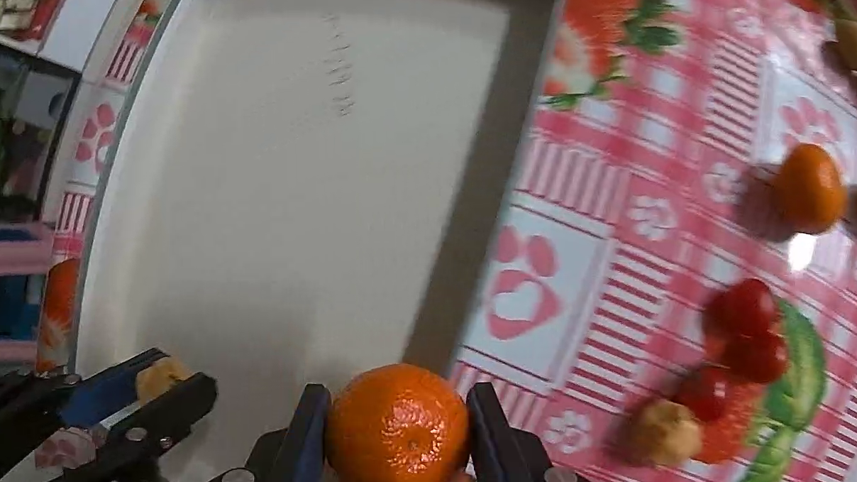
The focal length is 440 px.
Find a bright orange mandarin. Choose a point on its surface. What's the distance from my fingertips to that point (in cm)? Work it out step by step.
Where the fingertips would meet: at (400, 408), depth ~ 12.9 cm
Bright orange mandarin: at (397, 434), depth ~ 9.8 cm
Ahead = object depth - fingertip depth = 9.8 - 12.9 = -3.1 cm
Right of the fingertips ~ -0.1 cm
Down from the fingertips ~ -0.2 cm
Distance = sqrt(ahead**2 + right**2 + down**2) = sqrt((-3.1)**2 + (-0.1)**2 + (-0.2)**2) = 3.1 cm
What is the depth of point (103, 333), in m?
0.23
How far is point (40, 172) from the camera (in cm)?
102.8
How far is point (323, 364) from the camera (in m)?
0.19
